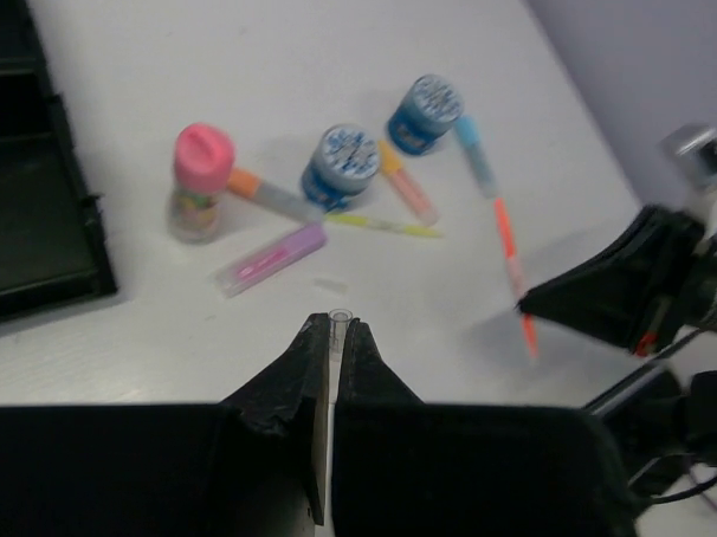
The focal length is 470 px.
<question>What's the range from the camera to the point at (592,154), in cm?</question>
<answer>72.2 centimetres</answer>
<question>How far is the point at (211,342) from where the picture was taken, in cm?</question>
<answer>40.5 centimetres</answer>
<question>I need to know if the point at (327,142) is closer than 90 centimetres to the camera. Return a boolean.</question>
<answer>True</answer>
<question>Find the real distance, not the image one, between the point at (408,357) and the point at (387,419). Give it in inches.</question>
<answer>17.8 inches</answer>
